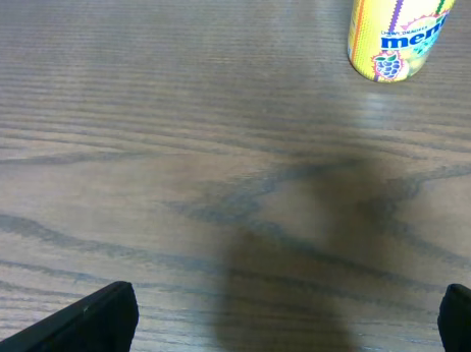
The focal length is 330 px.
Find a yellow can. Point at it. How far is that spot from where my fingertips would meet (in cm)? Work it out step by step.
Where the fingertips would meet: at (281, 300), depth ≈ 9.5 cm
Yellow can: at (397, 25), depth ≈ 18.6 cm
Ahead = object depth - fingertip depth = 18.6 - 9.5 = 9.1 cm
Right of the fingertips ≈ 6.4 cm
Down from the fingertips ≈ -12.3 cm
Straight-line distance = √(ahead² + right² + down²) = √(9.1² + 6.4² + (-12.3)²) = 16.6 cm
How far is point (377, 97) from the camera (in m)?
0.23
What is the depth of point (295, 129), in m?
0.23
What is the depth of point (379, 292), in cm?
18.6
